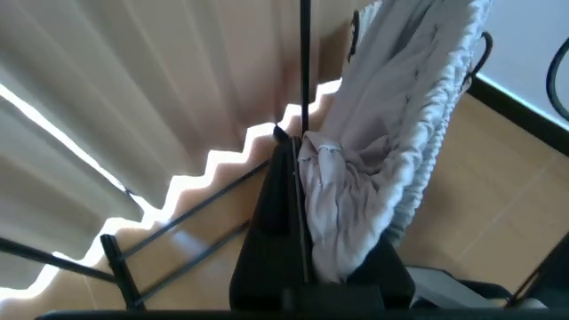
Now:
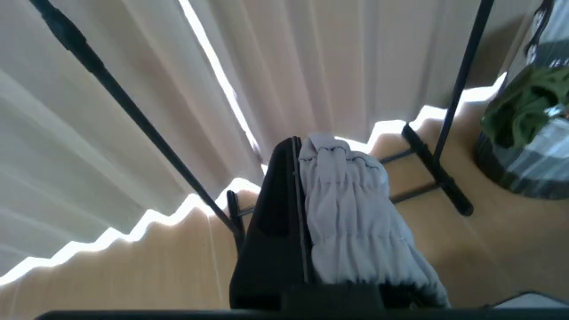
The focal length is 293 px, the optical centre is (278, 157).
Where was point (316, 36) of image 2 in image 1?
[155, 59]
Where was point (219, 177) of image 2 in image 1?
[84, 225]
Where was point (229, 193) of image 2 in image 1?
[104, 238]
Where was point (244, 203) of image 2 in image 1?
[125, 243]
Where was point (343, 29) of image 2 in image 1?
[182, 50]
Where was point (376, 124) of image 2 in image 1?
[247, 130]
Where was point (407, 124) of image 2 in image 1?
[276, 125]
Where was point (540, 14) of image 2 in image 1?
[353, 27]
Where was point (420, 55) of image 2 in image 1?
[269, 63]
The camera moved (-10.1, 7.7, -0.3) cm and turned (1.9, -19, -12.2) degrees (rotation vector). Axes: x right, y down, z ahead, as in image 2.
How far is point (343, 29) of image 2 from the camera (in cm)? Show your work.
Same point in image 1: (182, 50)
Lens distortion: small
Corrected for the turn = (182, 50) rotated by (-1.9, 19, 12.2) degrees = (304, 58)
Disparity in x = 304 - 343 = -39 px
Pixels from centre = 304 - 278 = 26 px
Depth = (focal length * move right - pixels from centre * move ahead) / disparity = (293 * (-10.1) - 26 * (-0.3)) / (-39) = (-2959.3 - (-7.8)) / (-39) = -2951.5 / (-39) = 75.7 cm
